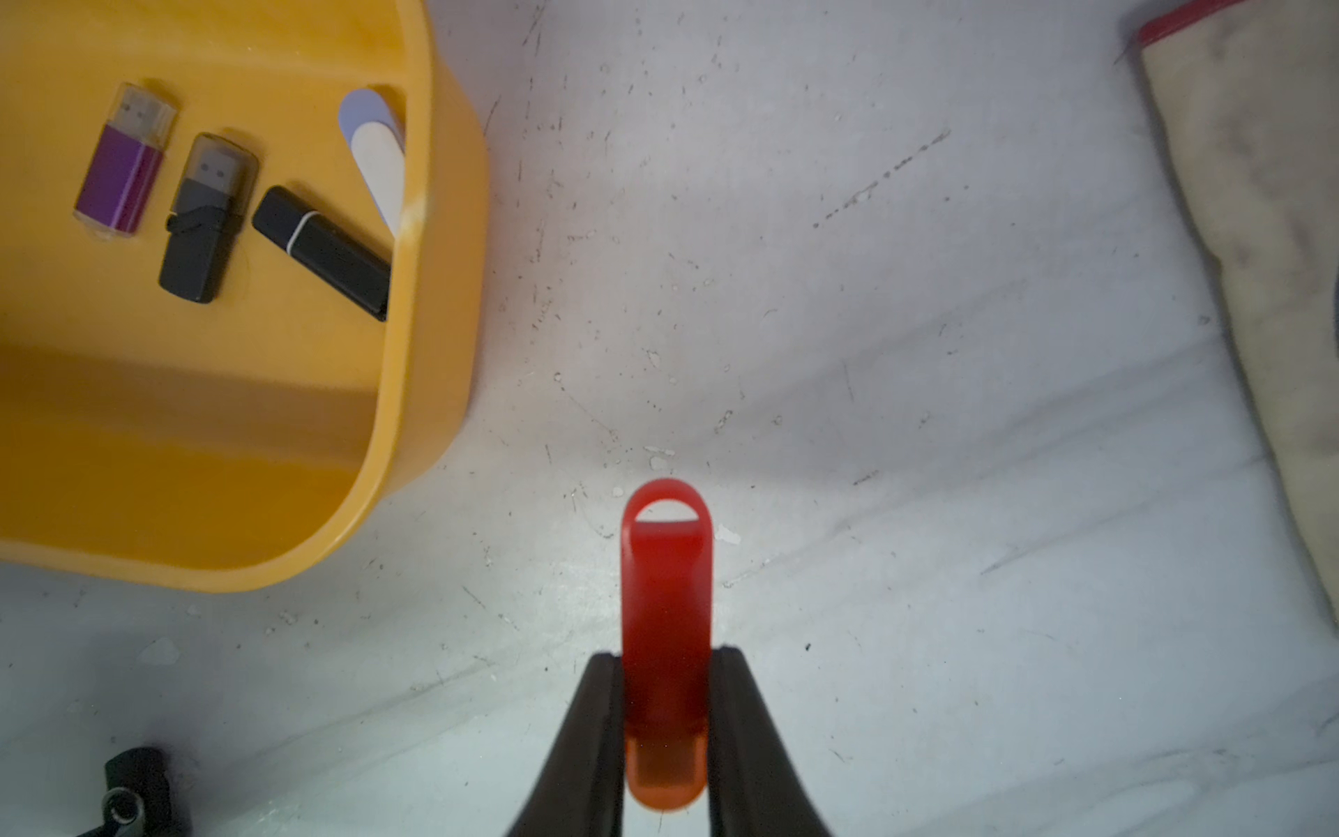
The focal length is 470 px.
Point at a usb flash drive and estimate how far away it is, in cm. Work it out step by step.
Pixel: (211, 193)
Endpoints: (178, 296), (230, 143)
Apparent span = sqrt((230 - 178)^2 + (296 - 143)^2) = 162 px
True span: about 5.5 cm
Distance from the camera = focal length * true span / apparent span = 470 * 5.5 / 162 = 16.0 cm
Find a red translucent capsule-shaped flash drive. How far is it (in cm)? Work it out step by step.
Pixel: (662, 727)
Endpoints: (623, 644), (710, 645)
Apparent span = sqrt((710 - 623)^2 + (645 - 644)^2) = 87 px
True span: about 1.5 cm
Distance from the camera = focal length * true span / apparent span = 470 * 1.5 / 87 = 8.1 cm
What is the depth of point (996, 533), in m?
0.172
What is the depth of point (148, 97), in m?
0.167
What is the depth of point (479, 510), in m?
0.181
